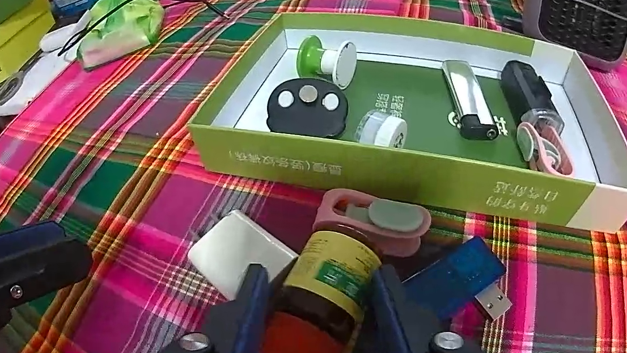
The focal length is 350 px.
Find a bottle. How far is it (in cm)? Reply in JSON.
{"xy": [323, 297], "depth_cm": 11.1}
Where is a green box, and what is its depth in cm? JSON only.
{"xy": [235, 143], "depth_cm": 16.5}
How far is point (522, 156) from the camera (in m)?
0.178
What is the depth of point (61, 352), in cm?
12.6
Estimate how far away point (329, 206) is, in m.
0.148
